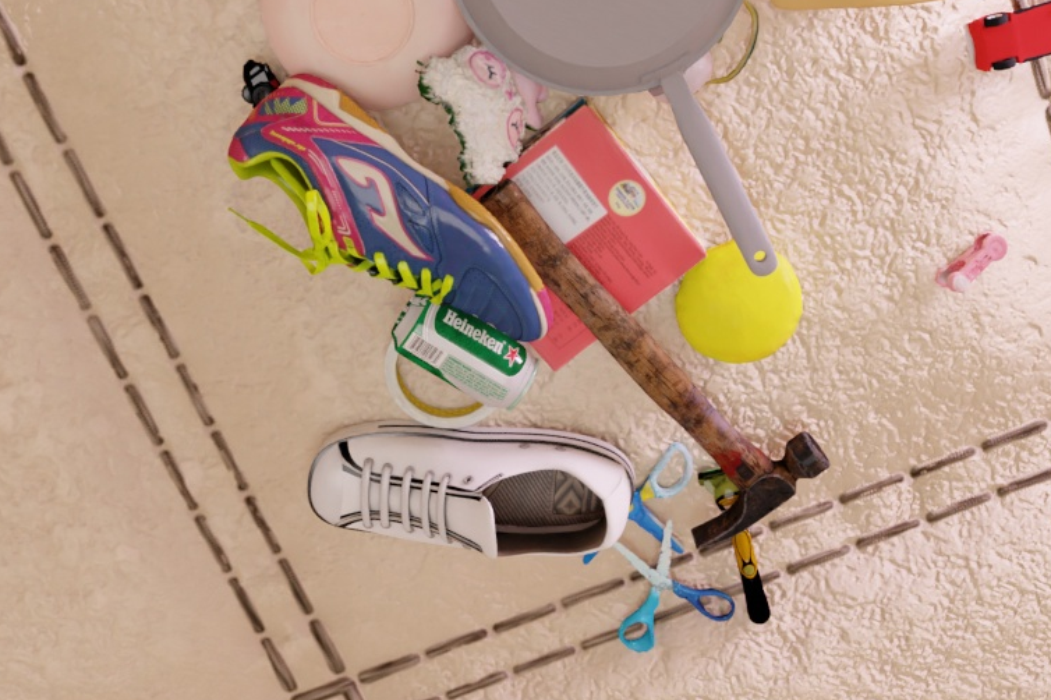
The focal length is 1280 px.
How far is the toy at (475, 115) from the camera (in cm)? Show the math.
Edges: (433, 57), (496, 183)
True size ≈ 9.5 cm
Size in the image = sqrt((496 - 433)^2 + (183 - 57)^2) = 141 px
Distance from the camera = focal length * true size / size in the image = 1280 * 9.5 / 141 = 86.2 cm
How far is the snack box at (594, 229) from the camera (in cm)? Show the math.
Edges: (535, 134), (660, 294)
True size ≈ 14.6 cm
Size in the image = sqrt((660 - 535)^2 + (294 - 134)^2) = 203 px
Distance from the camera = focal length * true size / size in the image = 1280 * 14.6 / 203 = 92.1 cm
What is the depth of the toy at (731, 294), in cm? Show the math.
Edges: (674, 301), (802, 301)
True size ≈ 9.4 cm
Size in the image = 802 - 674 = 128 px
Distance from the camera = focal length * true size / size in the image = 1280 * 9.4 / 128 = 94.0 cm
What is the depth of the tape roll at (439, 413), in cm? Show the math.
Edges: (385, 350), (486, 418)
True size ≈ 9.0 cm
Size in the image = sqrt((486 - 385)^2 + (418 - 350)^2) = 122 px
Distance from the camera = focal length * true size / size in the image = 1280 * 9.0 / 122 = 94.4 cm
